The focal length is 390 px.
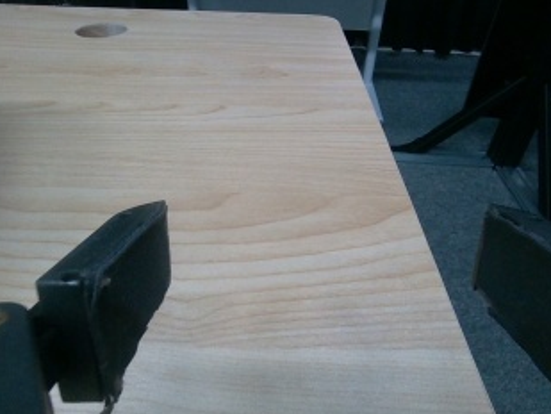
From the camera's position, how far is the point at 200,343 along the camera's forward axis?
137mm

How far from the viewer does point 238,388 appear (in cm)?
12.5

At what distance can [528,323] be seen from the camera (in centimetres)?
7.6

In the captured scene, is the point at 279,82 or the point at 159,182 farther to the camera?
the point at 279,82

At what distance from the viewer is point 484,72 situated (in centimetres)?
122.2

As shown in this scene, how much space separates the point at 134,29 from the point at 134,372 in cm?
38.0

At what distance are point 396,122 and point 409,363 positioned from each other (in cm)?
149.1

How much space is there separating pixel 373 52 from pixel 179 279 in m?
1.701

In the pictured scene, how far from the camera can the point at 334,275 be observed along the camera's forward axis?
0.531 feet

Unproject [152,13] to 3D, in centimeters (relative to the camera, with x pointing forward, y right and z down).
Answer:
(45.2, -14.3, -22.6)

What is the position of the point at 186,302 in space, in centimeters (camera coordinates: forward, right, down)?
(15.0, -3.4, 3.7)

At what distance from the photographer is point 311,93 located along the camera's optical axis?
0.297m

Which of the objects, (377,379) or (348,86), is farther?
(348,86)

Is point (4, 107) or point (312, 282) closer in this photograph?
point (312, 282)

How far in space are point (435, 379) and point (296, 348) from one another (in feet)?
0.157

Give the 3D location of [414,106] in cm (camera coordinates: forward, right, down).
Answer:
(162.4, 58.9, -42.6)

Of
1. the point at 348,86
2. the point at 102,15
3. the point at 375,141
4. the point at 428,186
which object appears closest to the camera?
the point at 375,141

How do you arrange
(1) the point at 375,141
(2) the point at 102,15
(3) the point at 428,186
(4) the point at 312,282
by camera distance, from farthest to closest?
1. (3) the point at 428,186
2. (2) the point at 102,15
3. (1) the point at 375,141
4. (4) the point at 312,282

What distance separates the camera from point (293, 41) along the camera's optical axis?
387 millimetres

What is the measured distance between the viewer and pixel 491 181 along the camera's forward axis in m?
1.196

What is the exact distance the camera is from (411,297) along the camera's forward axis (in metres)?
0.155

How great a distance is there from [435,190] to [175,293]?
1139 millimetres

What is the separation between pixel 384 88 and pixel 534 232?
1817 mm
